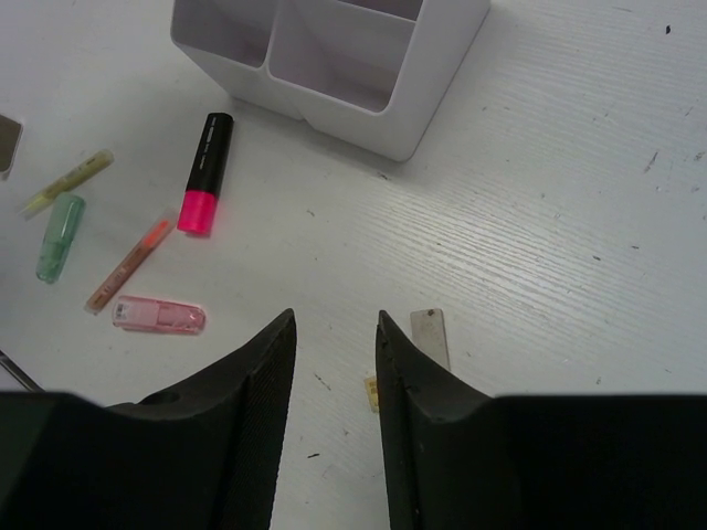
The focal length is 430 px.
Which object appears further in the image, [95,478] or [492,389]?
[492,389]

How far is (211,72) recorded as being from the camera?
0.341 meters

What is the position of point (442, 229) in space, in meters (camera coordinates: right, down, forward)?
(0.061, -0.029, 0.299)

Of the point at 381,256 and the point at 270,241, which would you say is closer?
the point at 381,256

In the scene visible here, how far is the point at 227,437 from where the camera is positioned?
2.65 inches

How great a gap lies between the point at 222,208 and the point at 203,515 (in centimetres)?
32.0

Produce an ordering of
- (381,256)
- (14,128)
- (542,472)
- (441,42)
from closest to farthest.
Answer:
(542,472), (441,42), (381,256), (14,128)

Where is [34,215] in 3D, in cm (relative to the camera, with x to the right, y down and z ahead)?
(-32.1, -5.6, 43.0)

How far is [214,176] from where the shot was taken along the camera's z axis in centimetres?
35.6

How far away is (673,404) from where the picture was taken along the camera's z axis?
0.110ft

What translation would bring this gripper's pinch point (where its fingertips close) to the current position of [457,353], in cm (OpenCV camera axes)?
(7.4, 3.7, 13.1)

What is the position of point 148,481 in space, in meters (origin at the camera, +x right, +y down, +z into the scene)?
(-0.024, 0.024, 0.049)

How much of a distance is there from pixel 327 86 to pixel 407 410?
322 millimetres

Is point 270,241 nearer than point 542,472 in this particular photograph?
No

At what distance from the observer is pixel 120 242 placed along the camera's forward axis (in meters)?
0.388

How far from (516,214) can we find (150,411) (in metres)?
0.267

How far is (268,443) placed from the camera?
0.101m

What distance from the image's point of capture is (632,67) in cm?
27.9

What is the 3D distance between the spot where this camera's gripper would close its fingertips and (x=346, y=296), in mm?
162

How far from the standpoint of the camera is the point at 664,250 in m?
0.254

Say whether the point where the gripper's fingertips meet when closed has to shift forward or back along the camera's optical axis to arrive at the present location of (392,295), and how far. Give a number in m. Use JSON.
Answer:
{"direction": "forward", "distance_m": 0.152}

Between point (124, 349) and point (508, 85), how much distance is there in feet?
1.207

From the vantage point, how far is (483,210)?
0.292m

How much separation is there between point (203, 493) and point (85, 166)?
1.434 ft

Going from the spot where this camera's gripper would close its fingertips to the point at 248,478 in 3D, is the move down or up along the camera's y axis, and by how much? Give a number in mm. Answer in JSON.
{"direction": "down", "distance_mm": 22}

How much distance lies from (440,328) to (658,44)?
9.12 inches

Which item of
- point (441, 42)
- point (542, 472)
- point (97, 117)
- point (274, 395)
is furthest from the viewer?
point (97, 117)
